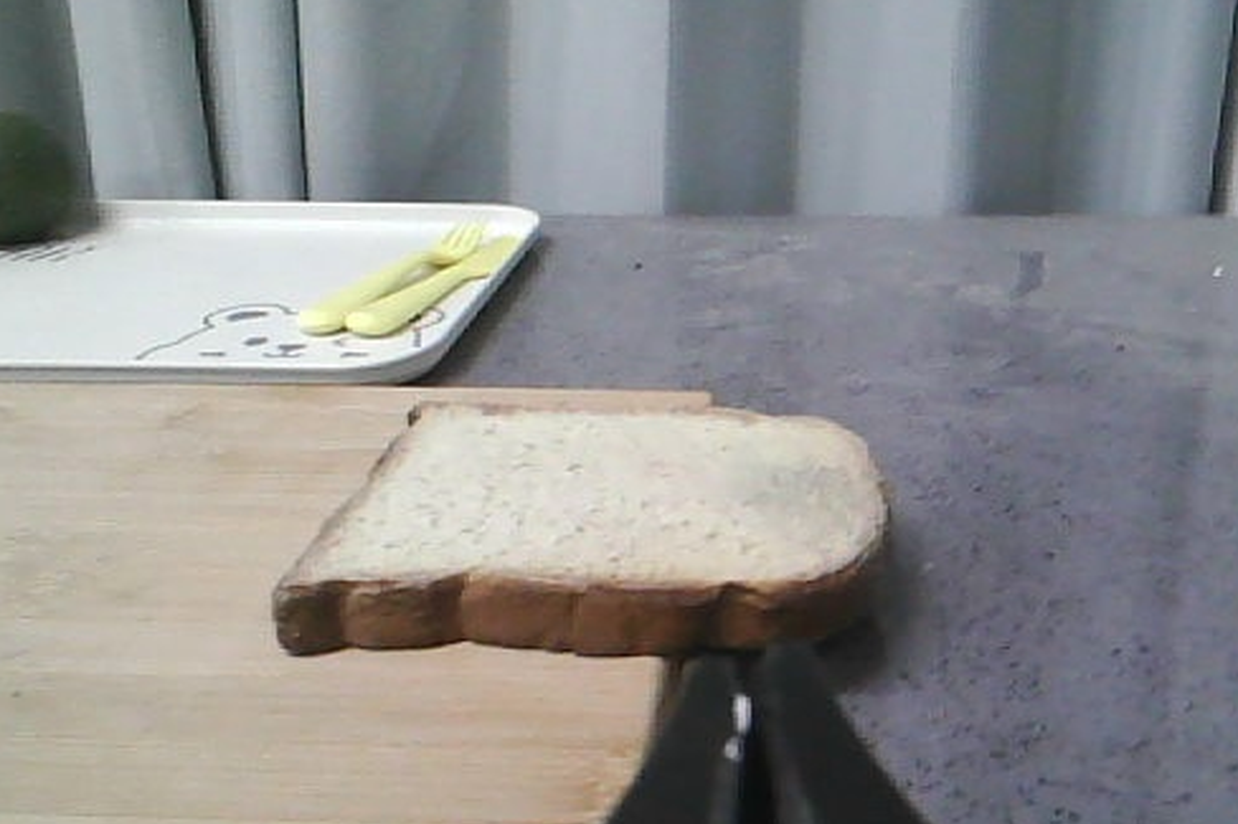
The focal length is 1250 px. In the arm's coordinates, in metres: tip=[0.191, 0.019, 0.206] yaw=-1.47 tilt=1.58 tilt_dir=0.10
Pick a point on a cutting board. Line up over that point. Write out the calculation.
Cutting board: at (173, 789)
Where the gripper would land: below the picture
Offset right in the picture ≈ -0.115 m
Offset up in the picture ≈ 0.103 m
Picture right, in the arm's axes = (cos(yaw), sin(yaw)) = (cos(-1.47), sin(-1.47)) = (0.101, -0.995)
Picture up, in the arm's axes = (-sin(yaw), cos(yaw)) = (0.995, 0.101)
Move = offset right × picture right + offset up × picture up = -0.115 × (0.101, -0.995) + 0.103 × (0.995, 0.101) = (0.091, 0.125) m
Goal = tip + move = (0.191, 0.019) + (0.091, 0.125) = (0.282, 0.144) m
Distance to move = √(0.091² + 0.125²) = 0.155 m
Already lined up (within 0.02 m)? 0.155 ≥ 0.02, so no
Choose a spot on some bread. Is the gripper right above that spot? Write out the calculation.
Bread: at (714, 528)
Where the gripper would land: below the picture
Offset right in the picture ≈ -0.012 m
Offset up in the picture ≈ 0.179 m
Picture right, in the arm's axes = (cos(yaw), sin(yaw)) = (cos(-1.47), sin(-1.47)) = (0.101, -0.995)
Picture up, in the arm's axes = (-sin(yaw), cos(yaw)) = (0.995, 0.101)
Move = offset right × picture right + offset up × picture up = -0.012 × (0.101, -0.995) + 0.179 × (0.995, 0.101) = (0.177, 0.030) m
Goal = tip + move = (0.191, 0.019) + (0.177, 0.030) = (0.368, 0.049) m
Distance to move = √(0.177² + 0.030²) = 0.180 m
Lined up (within 0.02 m)? 0.180 ≥ 0.02, so no
